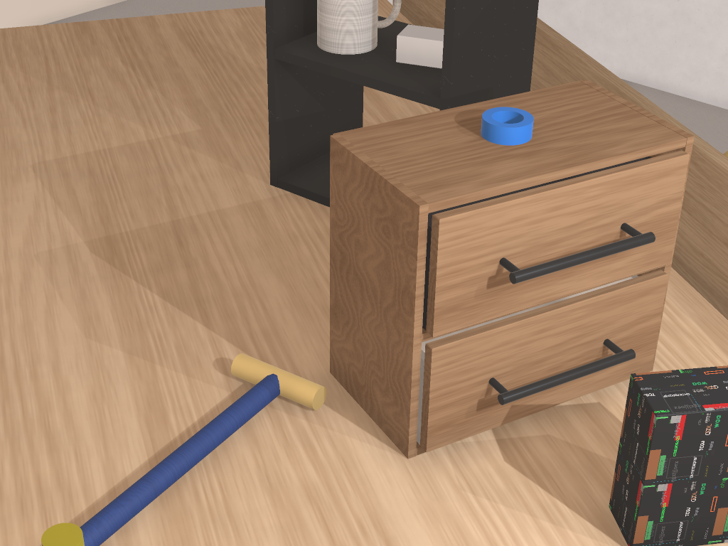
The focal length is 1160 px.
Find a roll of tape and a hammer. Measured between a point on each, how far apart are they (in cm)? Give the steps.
Roll of tape: pixel (507, 126), depth ≈ 113.7 cm
Hammer: pixel (205, 441), depth ≈ 116.3 cm
Difference across the image ≈ 43.3 cm
Depth difference = 116.3 - 113.7 = 2.6 cm
Distance = √(difference across the image² + depth difference²) = √(43.3² + 2.6²) = 43.4 cm
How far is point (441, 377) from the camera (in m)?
1.131
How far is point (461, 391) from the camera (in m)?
1.156
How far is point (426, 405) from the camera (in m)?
1.146
